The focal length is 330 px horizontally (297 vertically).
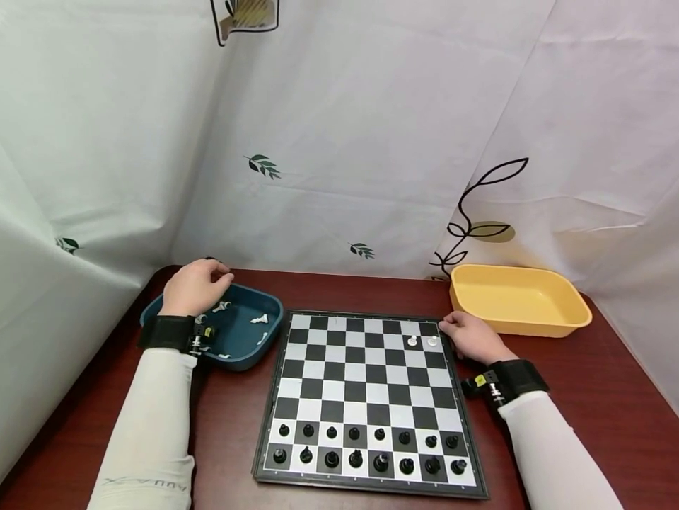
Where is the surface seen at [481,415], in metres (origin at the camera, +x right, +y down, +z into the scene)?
(0.224, 0.282, 0.527)

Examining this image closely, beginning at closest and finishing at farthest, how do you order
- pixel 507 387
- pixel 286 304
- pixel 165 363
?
pixel 165 363 → pixel 507 387 → pixel 286 304

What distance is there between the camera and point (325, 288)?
0.768m

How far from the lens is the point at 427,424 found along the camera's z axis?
49.6cm

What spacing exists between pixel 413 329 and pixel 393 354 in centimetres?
7.1

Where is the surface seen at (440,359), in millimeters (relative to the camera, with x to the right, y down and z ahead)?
(176, 205, 586)

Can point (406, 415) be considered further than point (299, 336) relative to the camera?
No

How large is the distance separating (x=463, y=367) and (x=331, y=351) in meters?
0.233

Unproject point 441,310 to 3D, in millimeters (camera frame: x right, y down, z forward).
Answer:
(209, 128, 686)

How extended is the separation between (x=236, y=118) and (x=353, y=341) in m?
0.464

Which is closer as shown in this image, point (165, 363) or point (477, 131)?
point (165, 363)

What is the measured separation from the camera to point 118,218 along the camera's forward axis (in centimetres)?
51.0

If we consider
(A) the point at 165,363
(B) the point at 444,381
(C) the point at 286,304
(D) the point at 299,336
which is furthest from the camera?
(C) the point at 286,304

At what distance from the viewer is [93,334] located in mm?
514

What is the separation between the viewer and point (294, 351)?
0.583 metres

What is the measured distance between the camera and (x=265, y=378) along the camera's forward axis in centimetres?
54.2

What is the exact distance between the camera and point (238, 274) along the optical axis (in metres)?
0.801

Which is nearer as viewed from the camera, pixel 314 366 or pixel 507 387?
pixel 507 387

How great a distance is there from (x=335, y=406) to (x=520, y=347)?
0.376 m

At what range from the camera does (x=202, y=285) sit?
0.509 m

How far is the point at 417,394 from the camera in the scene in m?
0.533

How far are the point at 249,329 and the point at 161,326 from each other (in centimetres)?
20.3

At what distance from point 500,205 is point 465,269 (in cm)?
16.5
